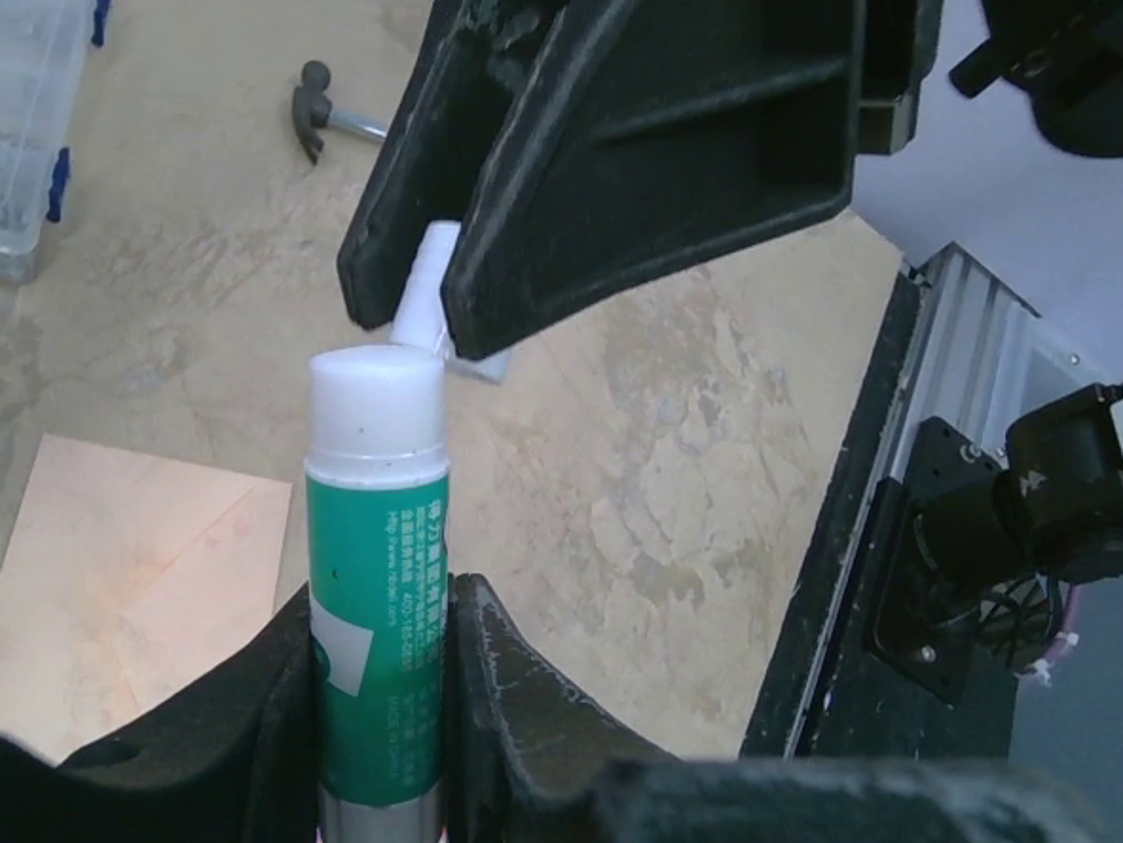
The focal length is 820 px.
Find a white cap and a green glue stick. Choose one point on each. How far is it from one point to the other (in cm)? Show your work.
White cap: at (374, 382), depth: about 9.9 cm
Green glue stick: at (380, 462), depth: about 10.1 cm
Gap across the image: about 1.0 cm
Depth gap = 10.1 - 9.9 = 0.2 cm
Distance = sqrt(gap across the image^2 + depth gap^2) = sqrt(1.0^2 + 0.2^2) = 1.0 cm
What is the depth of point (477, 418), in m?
0.448
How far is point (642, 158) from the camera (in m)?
0.122
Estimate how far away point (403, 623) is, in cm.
10.7
